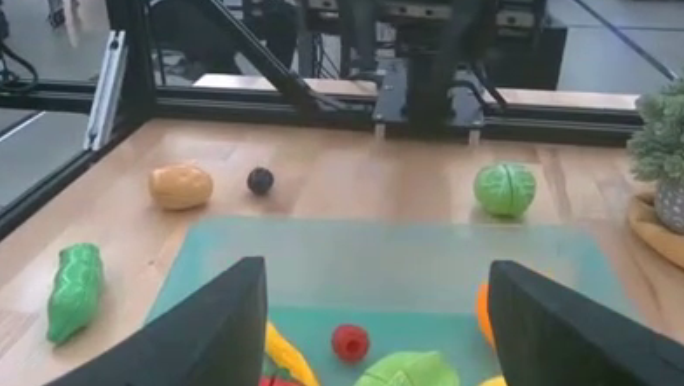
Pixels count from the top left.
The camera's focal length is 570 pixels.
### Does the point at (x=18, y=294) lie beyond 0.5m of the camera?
No

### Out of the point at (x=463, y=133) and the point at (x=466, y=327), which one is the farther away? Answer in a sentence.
Of the point at (x=463, y=133) and the point at (x=466, y=327), the more remote from the camera is the point at (x=463, y=133).

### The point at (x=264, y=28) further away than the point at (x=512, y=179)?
Yes

